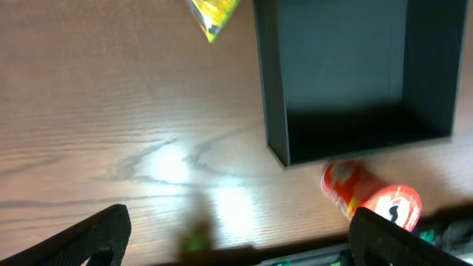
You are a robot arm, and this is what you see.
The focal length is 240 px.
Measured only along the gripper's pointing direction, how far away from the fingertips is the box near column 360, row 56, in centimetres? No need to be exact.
25
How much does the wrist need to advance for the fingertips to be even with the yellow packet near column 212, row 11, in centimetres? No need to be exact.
21
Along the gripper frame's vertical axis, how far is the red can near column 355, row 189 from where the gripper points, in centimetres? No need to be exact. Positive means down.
11
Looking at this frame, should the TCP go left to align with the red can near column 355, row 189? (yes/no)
No
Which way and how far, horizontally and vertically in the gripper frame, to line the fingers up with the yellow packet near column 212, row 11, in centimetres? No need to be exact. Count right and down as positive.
[-3, -8]
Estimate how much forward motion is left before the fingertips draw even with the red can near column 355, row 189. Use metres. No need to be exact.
0.15
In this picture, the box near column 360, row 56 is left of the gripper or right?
right
